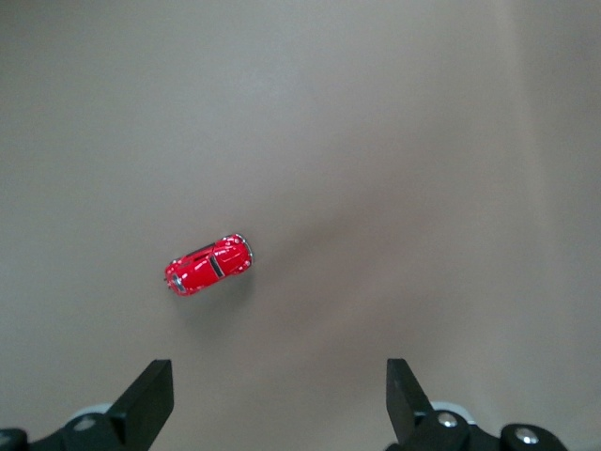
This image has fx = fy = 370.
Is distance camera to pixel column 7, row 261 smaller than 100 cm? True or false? true
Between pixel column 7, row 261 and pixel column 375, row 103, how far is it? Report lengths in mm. 501
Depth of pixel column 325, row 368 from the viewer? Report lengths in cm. 52.5
